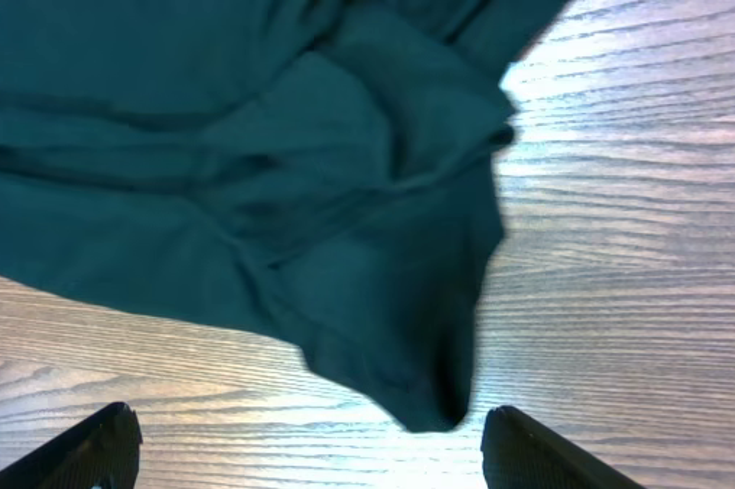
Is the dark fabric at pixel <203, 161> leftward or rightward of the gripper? left
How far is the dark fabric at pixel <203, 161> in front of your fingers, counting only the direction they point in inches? 9 inches
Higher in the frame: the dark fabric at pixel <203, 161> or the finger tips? the dark fabric at pixel <203, 161>
